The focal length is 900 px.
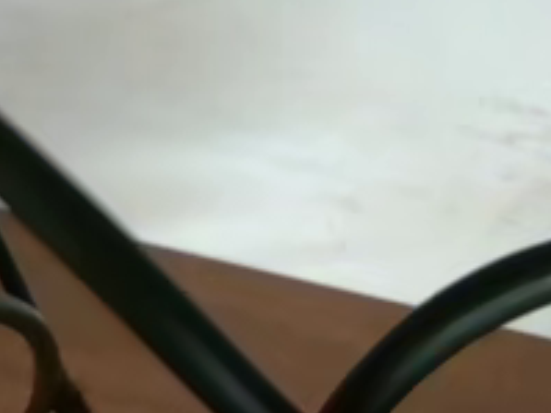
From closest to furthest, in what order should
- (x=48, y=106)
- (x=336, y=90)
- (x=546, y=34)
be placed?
1. (x=546, y=34)
2. (x=336, y=90)
3. (x=48, y=106)

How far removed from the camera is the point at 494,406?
554 millimetres

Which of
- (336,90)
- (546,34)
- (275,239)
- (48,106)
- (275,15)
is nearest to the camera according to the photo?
(546,34)

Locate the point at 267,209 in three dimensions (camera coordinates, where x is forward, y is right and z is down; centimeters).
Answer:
(55.2, -0.5, 0.2)

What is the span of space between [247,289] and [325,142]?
0.157 meters

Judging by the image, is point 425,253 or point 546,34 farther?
point 425,253

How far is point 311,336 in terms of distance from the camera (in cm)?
58.3

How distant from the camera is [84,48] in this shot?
0.473m

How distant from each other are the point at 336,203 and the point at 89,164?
0.518ft

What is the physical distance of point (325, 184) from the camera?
0.514m

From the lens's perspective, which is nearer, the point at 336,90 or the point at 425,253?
the point at 336,90

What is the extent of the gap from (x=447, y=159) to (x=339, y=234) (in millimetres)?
106

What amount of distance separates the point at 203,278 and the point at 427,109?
229mm

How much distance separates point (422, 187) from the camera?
19.36 inches

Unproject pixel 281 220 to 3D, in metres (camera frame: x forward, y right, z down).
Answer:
(0.557, 0.004, 0.009)

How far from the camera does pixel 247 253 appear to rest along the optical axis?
1.968ft

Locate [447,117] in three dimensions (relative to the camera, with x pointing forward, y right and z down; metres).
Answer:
(0.440, 0.084, -0.043)

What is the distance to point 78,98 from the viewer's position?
51.1cm

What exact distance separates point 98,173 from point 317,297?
6.45 inches

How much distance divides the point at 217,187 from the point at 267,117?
0.082 metres

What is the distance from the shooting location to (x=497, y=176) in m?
0.465

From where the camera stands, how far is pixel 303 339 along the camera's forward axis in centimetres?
58.1
